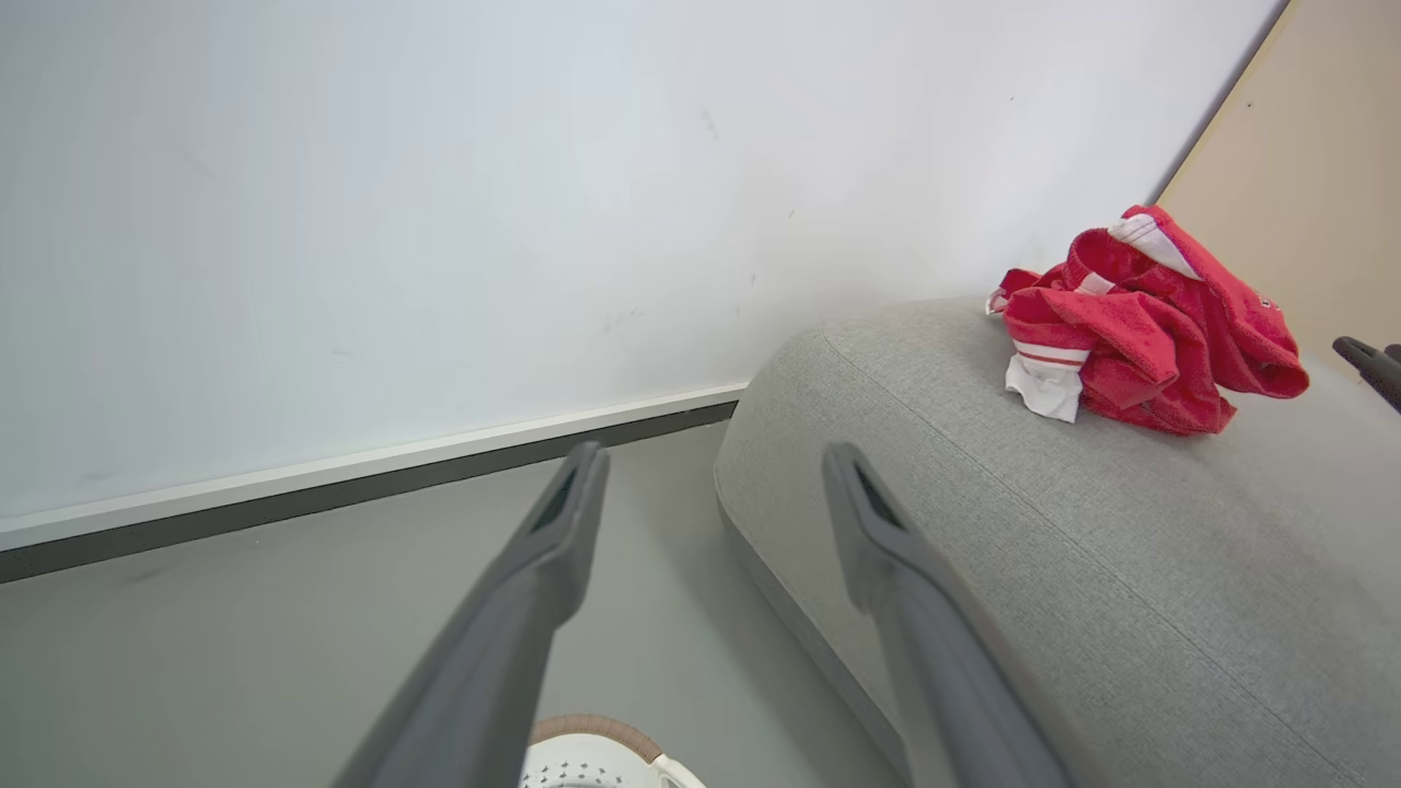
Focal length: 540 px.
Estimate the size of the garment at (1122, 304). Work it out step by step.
Actual span ≈ 17.3 cm
Edges: (1088, 231), (1184, 433)
Span in pixels = √((1184 - 1088)² + (433 - 231)²) = 224 px
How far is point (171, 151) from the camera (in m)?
0.35
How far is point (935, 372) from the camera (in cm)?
44.5
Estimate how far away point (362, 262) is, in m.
0.46
